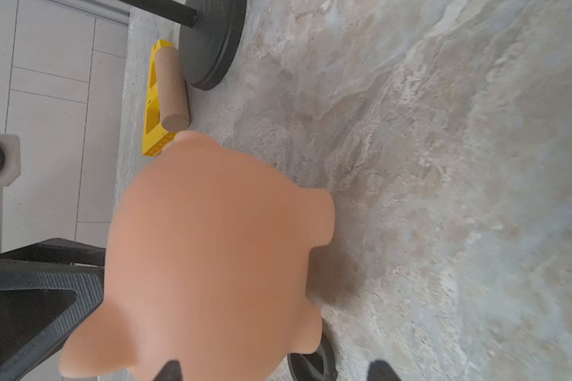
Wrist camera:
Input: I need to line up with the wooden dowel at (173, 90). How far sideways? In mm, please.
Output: left 111
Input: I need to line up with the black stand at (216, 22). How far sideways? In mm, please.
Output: left 54
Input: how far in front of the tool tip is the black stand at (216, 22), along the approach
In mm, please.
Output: 282
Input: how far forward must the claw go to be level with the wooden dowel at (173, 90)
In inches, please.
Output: 12.7
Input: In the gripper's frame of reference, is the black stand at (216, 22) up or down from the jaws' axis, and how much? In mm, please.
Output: up 51
